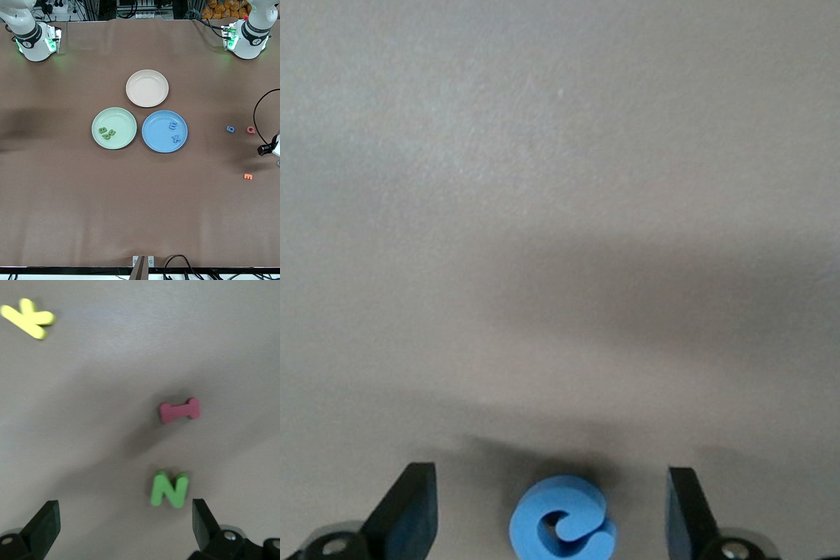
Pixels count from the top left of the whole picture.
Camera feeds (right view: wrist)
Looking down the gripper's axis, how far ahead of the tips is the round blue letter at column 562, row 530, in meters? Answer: 0.010 metres
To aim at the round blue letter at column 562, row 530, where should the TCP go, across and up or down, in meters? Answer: Right by 0.003 metres, down by 0.012 metres
